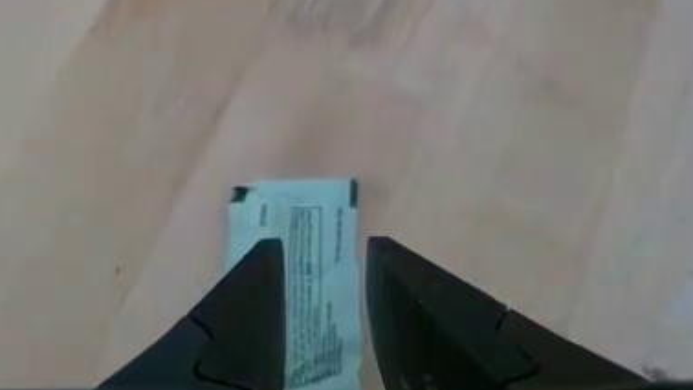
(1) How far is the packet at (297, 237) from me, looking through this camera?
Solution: 0.134 m.
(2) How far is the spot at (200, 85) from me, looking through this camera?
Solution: 0.145 m.
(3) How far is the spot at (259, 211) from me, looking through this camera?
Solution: 0.134 m.
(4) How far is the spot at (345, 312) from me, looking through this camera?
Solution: 0.130 m.
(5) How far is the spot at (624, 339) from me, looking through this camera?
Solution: 0.133 m.
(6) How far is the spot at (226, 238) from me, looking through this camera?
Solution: 0.133 m.
